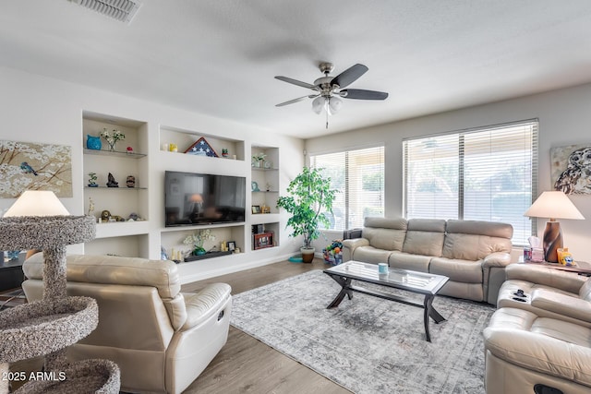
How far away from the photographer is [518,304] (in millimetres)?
2115

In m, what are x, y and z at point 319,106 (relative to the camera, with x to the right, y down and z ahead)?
(0.25, -0.95, 2.80)

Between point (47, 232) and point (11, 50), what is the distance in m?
2.38

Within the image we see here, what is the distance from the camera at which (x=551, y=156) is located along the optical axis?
347cm

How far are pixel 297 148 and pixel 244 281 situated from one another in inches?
130

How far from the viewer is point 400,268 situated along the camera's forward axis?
3.60 meters

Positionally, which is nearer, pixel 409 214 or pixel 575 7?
pixel 575 7

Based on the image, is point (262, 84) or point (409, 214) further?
point (409, 214)

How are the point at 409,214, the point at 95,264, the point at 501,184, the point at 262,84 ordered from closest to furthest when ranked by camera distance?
the point at 95,264
the point at 262,84
the point at 501,184
the point at 409,214

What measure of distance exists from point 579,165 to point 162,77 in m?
5.10

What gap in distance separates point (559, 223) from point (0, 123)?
6252 millimetres

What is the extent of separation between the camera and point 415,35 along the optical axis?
2.28 meters

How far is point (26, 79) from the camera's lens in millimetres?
2934

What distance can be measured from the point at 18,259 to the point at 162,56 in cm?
252

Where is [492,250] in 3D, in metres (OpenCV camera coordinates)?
(2.68, 0.73, 3.63)

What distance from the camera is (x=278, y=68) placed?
2.85 metres

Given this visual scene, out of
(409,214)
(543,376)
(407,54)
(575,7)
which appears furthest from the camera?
(409,214)

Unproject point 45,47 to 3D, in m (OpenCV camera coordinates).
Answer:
(-2.28, -1.37, 2.44)

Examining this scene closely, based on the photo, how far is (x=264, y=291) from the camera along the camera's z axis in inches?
150

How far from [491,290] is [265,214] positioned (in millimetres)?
3870

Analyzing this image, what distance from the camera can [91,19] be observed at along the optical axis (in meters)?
2.05

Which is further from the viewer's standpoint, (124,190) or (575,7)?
(124,190)

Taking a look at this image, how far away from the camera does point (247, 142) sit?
5176mm
